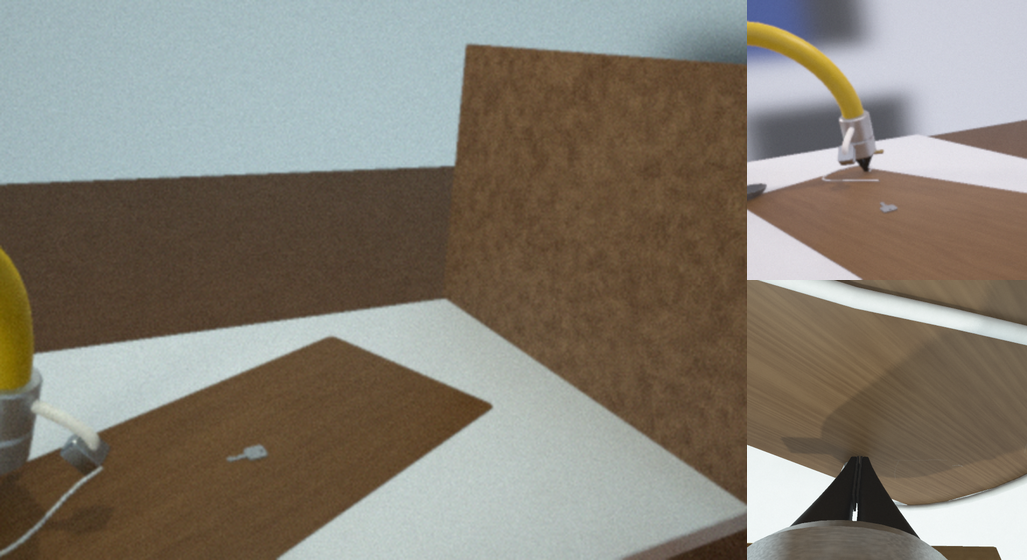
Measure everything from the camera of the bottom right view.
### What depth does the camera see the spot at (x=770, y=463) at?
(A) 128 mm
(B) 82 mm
(A)

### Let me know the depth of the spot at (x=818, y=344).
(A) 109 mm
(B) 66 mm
(B)

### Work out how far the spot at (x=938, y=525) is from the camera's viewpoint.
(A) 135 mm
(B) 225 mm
(B)

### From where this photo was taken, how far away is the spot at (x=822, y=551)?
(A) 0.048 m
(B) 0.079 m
(A)

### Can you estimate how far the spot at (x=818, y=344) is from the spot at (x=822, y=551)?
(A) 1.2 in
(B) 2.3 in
(B)

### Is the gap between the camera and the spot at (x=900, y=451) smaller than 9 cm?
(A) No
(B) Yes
(A)

